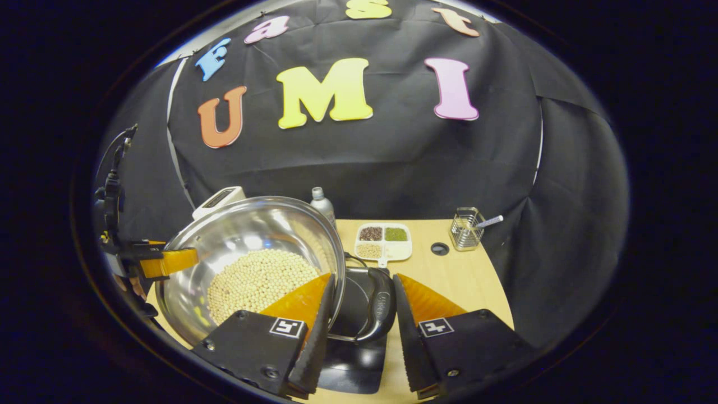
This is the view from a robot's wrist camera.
- which nearer pixel 419,312 vs pixel 334,177: pixel 419,312
- range to pixel 225,177 (metres): 0.696
- pixel 500,261 distance from viewpoint (metres): 0.772
- pixel 382,129 depth estimate (metres): 0.585
